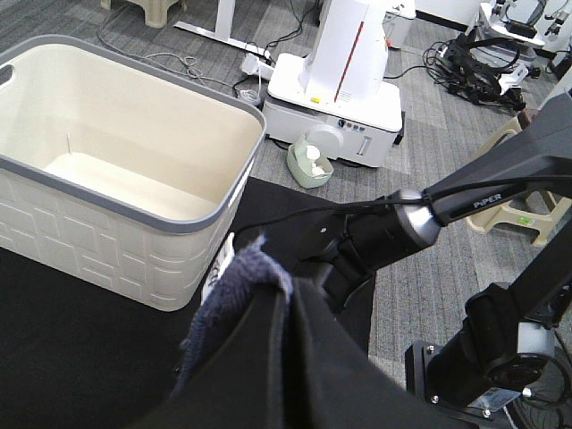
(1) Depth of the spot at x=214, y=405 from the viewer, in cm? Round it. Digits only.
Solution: 6
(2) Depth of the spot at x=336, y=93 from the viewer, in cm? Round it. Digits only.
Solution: 173
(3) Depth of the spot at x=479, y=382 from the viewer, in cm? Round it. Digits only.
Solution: 51
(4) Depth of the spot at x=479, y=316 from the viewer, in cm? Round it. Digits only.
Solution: 52
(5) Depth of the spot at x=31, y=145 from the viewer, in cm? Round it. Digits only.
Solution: 66
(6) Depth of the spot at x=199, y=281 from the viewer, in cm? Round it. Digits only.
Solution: 61
